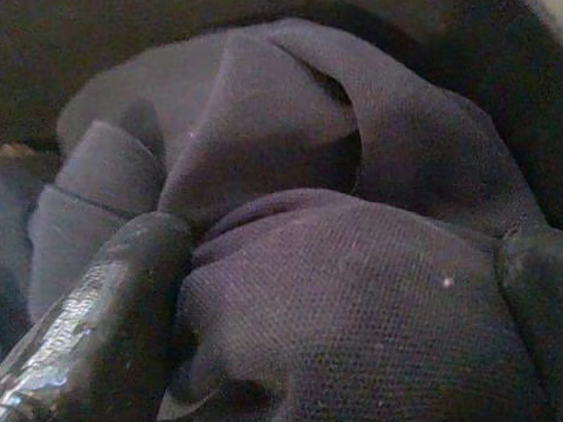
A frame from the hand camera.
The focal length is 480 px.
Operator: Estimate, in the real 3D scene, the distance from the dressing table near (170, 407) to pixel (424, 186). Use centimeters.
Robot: no dressing table in this image
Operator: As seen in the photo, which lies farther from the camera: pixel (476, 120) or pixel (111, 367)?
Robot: pixel (476, 120)
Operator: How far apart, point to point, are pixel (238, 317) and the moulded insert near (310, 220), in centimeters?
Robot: not in view
